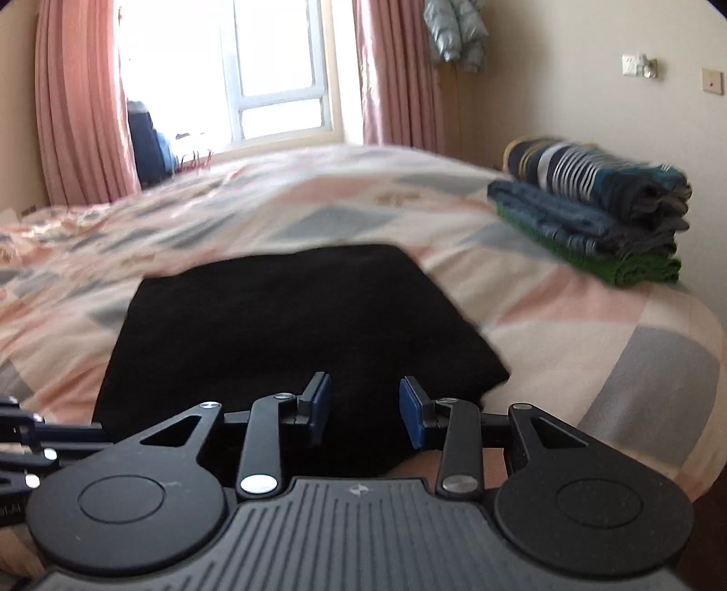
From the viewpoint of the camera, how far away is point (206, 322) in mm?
230

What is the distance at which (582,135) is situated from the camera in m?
1.185

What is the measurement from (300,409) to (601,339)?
0.246 meters

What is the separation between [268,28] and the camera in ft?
6.600

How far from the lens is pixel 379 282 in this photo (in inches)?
9.87

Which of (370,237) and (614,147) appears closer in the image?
(370,237)

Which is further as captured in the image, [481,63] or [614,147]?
[481,63]

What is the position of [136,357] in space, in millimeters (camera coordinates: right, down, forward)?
(-173, 38, 213)

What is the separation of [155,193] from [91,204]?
3.536ft

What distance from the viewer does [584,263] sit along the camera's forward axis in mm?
334

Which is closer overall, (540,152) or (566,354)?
(566,354)

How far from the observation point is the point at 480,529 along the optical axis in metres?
0.044

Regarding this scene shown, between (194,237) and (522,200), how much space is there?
1.851ft

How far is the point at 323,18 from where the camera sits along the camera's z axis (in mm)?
2033

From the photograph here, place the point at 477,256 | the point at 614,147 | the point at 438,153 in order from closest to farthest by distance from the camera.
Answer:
1. the point at 477,256
2. the point at 614,147
3. the point at 438,153

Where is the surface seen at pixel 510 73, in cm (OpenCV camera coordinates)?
(84.2, -133.4, 144.3)

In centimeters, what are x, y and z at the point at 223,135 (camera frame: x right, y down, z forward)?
(-117.1, -144.1, 239.1)

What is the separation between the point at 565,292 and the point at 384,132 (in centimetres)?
185.8

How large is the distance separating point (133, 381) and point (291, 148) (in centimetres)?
277.2

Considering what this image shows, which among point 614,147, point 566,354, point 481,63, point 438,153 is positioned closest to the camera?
point 566,354

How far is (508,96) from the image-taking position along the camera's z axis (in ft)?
5.093

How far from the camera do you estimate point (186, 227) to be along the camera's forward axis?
63.0 centimetres

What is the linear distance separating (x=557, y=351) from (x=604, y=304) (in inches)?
4.28
